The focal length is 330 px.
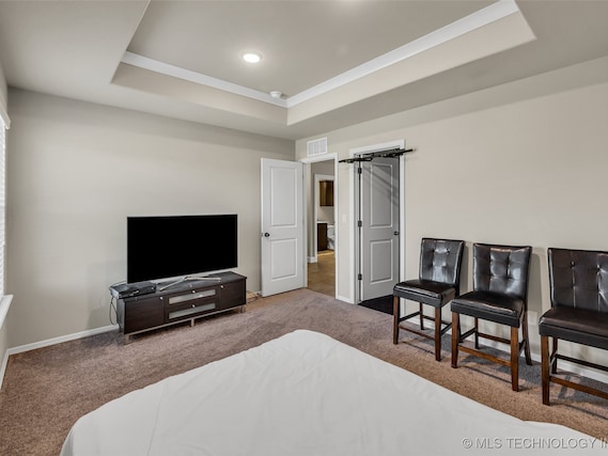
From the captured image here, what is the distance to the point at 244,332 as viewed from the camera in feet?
11.3

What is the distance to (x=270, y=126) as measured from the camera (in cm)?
426

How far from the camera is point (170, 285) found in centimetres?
365

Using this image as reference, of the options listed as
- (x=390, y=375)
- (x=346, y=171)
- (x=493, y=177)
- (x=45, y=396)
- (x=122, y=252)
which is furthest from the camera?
(x=346, y=171)

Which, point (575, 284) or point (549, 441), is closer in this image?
point (549, 441)

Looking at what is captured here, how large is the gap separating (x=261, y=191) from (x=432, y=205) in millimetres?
2376

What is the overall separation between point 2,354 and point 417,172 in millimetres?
4104

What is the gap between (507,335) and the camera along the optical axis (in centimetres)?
294

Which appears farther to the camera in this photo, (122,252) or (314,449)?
(122,252)

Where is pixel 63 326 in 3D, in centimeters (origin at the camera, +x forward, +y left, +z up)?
(332, 237, -97)

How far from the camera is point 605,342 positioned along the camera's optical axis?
1.88m

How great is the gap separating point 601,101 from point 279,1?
7.99 feet

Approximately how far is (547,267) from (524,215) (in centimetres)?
47

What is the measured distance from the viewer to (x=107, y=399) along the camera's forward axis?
228cm

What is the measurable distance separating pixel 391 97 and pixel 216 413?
9.92ft

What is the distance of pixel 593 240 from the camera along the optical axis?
2.42m

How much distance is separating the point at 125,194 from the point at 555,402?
421 cm

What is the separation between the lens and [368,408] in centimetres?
114

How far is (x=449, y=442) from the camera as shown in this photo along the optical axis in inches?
37.9

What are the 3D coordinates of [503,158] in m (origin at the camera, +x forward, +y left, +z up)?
(2.88, -1.80, 0.63)

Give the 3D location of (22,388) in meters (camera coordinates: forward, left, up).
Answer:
(2.44, 2.03, -1.16)

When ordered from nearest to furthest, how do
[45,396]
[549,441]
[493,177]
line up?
[549,441], [45,396], [493,177]

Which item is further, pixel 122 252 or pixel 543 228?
pixel 122 252
